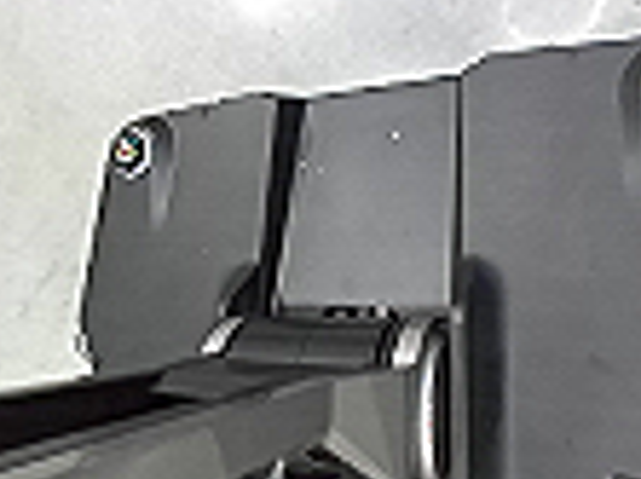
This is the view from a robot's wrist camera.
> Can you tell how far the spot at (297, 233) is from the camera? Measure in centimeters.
53.2 centimeters from the camera.
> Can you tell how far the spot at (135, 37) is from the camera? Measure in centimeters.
101.6 centimeters from the camera.
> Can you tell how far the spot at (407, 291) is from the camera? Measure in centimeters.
46.3 centimeters from the camera.
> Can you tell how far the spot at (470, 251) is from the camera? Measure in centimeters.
41.2 centimeters from the camera.
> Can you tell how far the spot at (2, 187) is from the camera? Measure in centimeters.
114.0 centimeters from the camera.
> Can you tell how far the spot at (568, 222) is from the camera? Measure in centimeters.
38.6 centimeters from the camera.
